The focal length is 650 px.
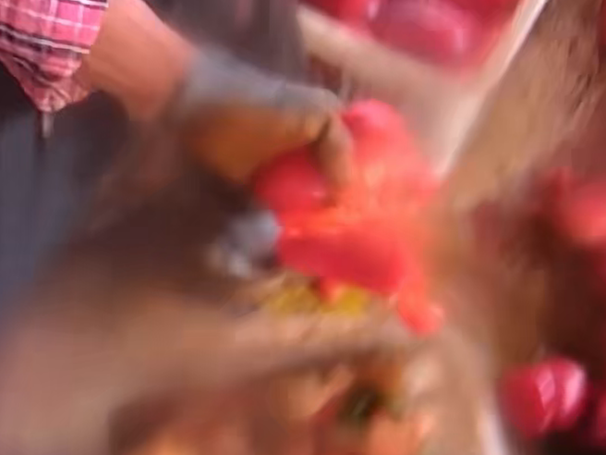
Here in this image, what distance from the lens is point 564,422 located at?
68.2cm

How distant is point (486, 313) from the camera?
0.80 metres

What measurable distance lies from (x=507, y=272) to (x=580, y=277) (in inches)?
3.58

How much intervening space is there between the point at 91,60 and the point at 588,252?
0.58m

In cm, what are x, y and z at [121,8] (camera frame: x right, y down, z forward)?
(-9.5, -11.4, 34.1)

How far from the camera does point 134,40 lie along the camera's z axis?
13.75 inches

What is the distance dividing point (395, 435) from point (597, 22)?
1.986ft

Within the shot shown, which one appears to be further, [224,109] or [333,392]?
[333,392]

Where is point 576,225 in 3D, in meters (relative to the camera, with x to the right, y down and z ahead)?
(0.312, -0.002, 0.742)

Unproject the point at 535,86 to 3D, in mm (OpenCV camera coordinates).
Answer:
(306, -185, 859)

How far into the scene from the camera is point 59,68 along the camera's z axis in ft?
1.05

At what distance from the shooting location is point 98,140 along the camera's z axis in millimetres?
396

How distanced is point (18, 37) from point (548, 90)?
2.347 feet

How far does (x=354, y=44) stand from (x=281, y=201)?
0.722 ft

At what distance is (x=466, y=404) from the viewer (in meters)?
0.48

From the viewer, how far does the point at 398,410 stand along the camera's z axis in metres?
0.58

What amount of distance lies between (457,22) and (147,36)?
327 mm

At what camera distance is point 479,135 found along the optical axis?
836 millimetres

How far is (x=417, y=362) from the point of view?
58.5cm
